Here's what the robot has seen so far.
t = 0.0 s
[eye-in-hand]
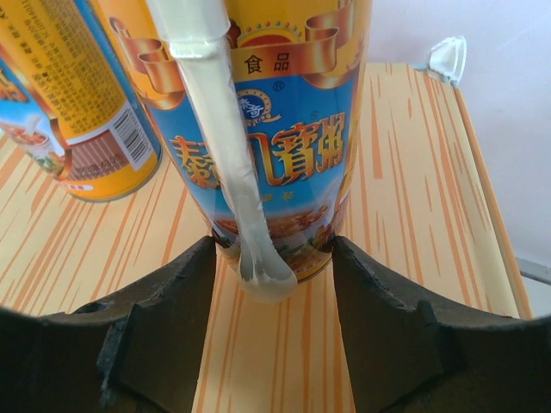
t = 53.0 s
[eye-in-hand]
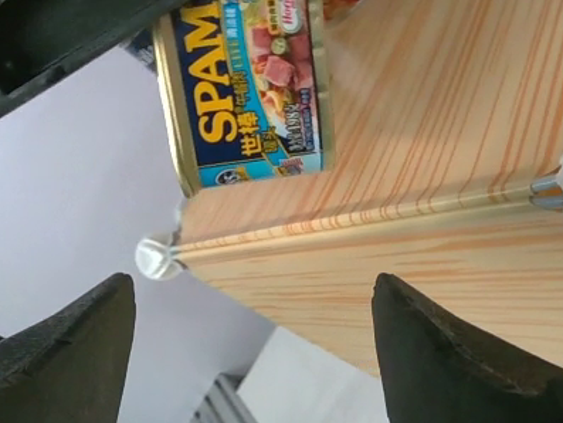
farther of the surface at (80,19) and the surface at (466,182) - The surface at (466,182).
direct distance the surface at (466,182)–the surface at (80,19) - 127 mm.
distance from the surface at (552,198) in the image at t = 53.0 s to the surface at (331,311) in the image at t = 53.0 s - 204 mm.
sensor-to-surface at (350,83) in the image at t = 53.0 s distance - 309 mm.
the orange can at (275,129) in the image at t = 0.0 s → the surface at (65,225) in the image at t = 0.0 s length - 163 mm.
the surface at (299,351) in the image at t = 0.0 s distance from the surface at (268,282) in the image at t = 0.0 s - 41 mm.
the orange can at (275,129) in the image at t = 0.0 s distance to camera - 77 mm.
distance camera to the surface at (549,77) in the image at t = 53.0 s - 182 mm.
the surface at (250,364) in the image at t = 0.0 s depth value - 138 mm.
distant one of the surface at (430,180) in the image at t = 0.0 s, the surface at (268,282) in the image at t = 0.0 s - The surface at (430,180) in the image at t = 0.0 s.
